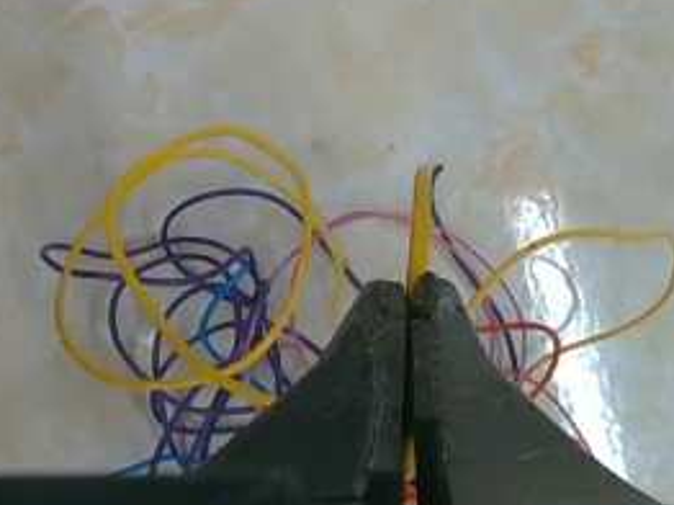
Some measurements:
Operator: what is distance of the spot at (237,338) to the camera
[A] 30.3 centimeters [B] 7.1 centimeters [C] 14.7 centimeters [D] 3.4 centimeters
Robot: A
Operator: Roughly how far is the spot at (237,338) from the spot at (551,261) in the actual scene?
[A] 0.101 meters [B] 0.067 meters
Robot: A
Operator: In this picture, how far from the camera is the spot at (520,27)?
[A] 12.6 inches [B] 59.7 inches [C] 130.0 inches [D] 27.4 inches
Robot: A
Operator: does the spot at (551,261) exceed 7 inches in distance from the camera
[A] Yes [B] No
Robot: A
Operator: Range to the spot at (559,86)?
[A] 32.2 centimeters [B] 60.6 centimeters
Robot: A
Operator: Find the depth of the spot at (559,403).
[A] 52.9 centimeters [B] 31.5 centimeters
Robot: B
